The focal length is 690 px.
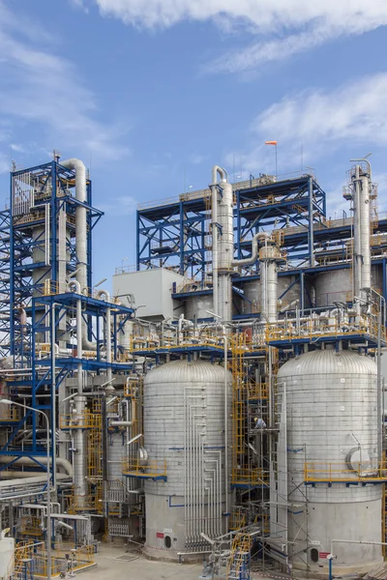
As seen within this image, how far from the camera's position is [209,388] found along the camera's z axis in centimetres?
3778

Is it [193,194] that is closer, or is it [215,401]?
[215,401]

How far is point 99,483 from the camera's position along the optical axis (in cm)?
4225

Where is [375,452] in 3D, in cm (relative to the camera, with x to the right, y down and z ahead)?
(908, 812, 3431)

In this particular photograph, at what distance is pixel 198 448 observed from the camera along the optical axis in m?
37.0

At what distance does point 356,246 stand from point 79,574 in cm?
3557

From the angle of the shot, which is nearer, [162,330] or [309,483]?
[309,483]

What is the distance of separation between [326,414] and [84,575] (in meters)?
14.2

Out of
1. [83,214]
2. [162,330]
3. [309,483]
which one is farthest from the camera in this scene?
[83,214]

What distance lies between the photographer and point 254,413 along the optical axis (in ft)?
128

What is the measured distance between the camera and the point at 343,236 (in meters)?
73.9

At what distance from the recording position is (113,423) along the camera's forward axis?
40.9 meters

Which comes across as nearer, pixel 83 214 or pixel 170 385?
pixel 170 385

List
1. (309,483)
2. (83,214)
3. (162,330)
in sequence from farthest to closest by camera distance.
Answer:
(83,214)
(162,330)
(309,483)

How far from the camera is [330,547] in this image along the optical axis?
32.8 metres

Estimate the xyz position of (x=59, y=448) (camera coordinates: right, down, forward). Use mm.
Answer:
(-8722, 10296, 44844)

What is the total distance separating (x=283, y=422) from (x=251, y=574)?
7.39 m

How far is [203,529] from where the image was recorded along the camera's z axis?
119ft

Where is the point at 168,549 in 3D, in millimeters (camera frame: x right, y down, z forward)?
(-1301, 13703, 36344)

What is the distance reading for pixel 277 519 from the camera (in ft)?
112

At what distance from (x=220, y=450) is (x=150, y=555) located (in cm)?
663

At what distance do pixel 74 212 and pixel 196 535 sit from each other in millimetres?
41265

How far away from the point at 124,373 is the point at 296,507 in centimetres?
1889
